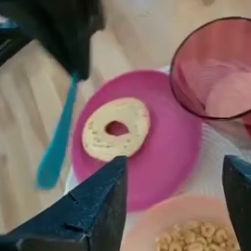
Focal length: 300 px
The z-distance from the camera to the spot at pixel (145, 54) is 0.475 meters.
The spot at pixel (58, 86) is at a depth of 0.550 meters.
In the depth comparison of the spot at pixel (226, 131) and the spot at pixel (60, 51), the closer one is the spot at pixel (60, 51).
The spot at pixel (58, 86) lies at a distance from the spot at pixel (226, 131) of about 0.366 meters.
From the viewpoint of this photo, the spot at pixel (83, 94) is 0.514 meters away.
